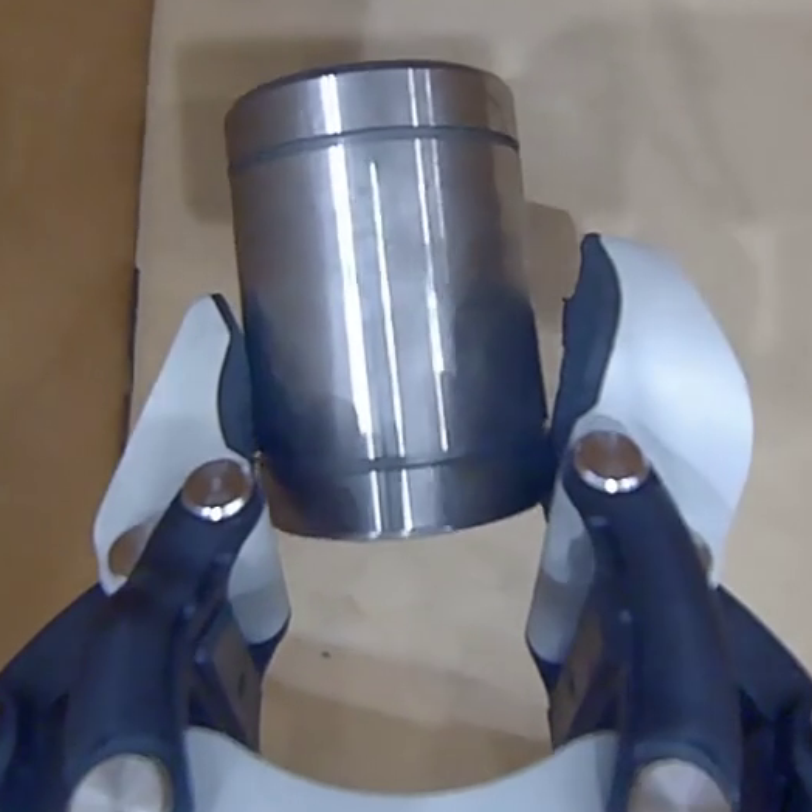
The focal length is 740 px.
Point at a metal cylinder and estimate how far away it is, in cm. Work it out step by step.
Position in the image: (389, 324)
Opposite edges: (362, 65), (412, 535)
Span in the image = sqrt((412 - 362)^2 + (535 - 65)^2) = 473 px
Actual span ≈ 6.5 cm
Depth = focal length * actual span / span in the image = 740 * 6.5 / 473 = 10.2 cm
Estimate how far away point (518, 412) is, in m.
0.112
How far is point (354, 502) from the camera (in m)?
0.106
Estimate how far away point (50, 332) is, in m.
0.145
